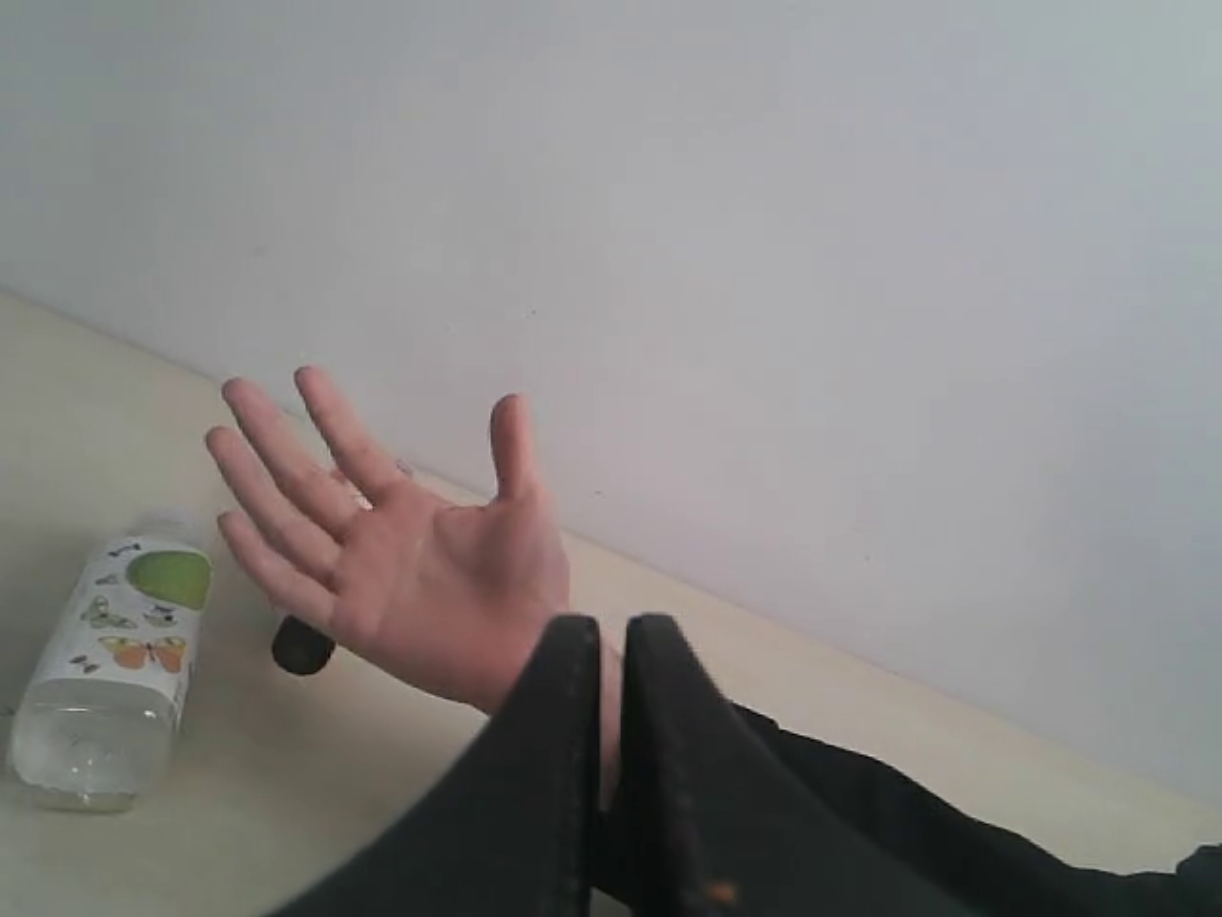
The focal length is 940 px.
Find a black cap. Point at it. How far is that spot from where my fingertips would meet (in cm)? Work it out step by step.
Where the fingertips would meet: at (619, 686), depth ~ 12.0 cm
Black cap: at (302, 646), depth ~ 48.7 cm
Forward = object depth - fingertip depth = 48.7 - 12.0 = 36.7 cm
Right of the fingertips ~ -15.8 cm
Down from the fingertips ~ 8.2 cm
Straight-line distance = sqrt(forward**2 + right**2 + down**2) = sqrt(36.7**2 + (-15.8)**2 + 8.2**2) = 40.8 cm
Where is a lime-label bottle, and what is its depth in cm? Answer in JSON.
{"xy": [125, 650], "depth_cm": 41.3}
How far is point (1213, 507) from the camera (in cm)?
63.8
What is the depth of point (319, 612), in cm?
35.8
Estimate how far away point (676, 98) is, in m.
0.639
